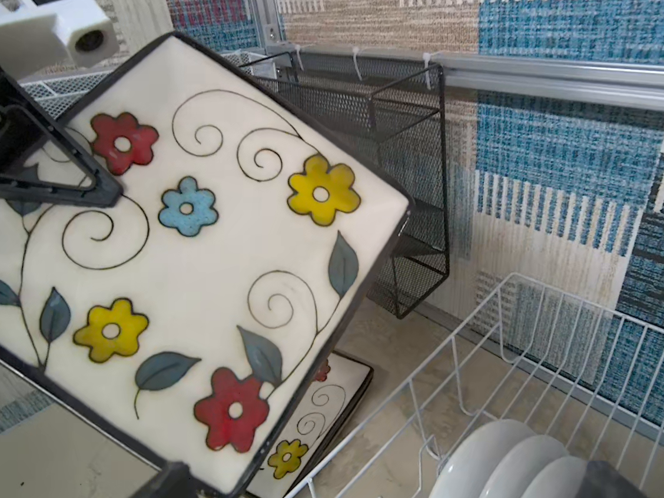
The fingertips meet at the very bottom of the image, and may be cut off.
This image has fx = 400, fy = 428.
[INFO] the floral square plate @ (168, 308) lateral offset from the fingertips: left by 13.7 centimeters
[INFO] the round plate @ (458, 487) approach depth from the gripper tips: 12.1 centimeters
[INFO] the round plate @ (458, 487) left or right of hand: right
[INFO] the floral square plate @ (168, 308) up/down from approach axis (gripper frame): down by 4.3 centimeters
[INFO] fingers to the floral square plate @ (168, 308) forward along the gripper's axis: 14.3 centimeters
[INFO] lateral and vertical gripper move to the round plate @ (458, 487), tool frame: right by 4.8 centimeters, down by 16.5 centimeters
